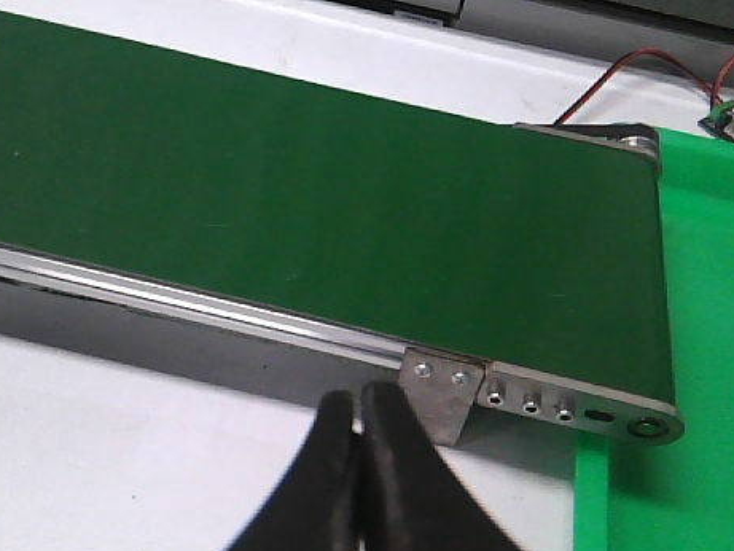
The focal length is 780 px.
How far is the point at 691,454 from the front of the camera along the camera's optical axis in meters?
0.37

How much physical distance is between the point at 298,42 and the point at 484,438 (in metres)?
0.30

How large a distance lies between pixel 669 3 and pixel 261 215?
0.33 m

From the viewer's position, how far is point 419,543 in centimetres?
7.5

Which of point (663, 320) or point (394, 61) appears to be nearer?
point (663, 320)

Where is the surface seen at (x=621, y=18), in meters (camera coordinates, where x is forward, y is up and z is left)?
(0.544, 0.179, -0.177)

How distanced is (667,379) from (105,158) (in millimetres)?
260

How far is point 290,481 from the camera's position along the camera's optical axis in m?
0.09

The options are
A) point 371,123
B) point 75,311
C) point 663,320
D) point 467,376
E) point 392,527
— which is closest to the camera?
point 392,527

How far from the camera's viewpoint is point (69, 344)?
1.215 feet

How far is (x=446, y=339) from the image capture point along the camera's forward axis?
319 mm

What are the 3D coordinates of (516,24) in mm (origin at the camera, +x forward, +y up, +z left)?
(562, 181, -108)

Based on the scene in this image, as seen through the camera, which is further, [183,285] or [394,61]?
[394,61]

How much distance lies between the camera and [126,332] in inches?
14.61

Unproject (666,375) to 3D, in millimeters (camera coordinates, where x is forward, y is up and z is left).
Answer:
(322, -40, -121)

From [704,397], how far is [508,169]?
0.15m

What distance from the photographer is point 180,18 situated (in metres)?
0.53

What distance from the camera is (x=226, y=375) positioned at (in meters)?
0.37

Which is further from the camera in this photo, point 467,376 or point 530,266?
point 530,266

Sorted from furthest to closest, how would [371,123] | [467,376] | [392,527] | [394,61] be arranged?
[394,61], [371,123], [467,376], [392,527]

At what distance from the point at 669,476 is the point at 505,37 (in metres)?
0.34

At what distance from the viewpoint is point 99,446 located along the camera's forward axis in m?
0.34

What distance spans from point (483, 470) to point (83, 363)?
0.625ft
